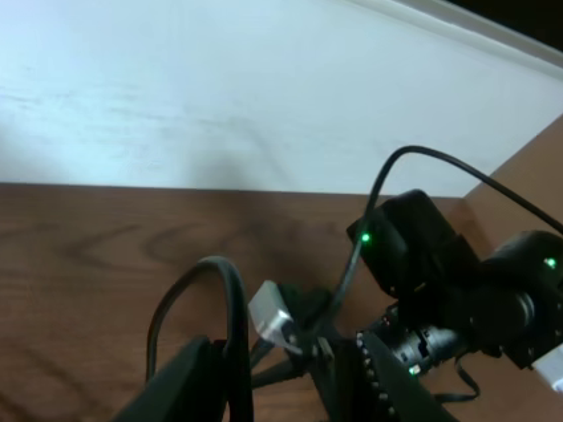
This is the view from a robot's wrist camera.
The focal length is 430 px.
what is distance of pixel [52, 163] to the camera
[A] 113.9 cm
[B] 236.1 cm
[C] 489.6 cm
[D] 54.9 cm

D

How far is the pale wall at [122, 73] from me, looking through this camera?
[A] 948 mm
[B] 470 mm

B

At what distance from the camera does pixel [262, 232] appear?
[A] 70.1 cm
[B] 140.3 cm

A

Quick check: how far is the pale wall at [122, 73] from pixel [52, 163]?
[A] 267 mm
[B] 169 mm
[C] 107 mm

B

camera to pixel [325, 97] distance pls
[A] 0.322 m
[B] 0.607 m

B

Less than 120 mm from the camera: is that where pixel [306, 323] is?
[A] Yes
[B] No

B

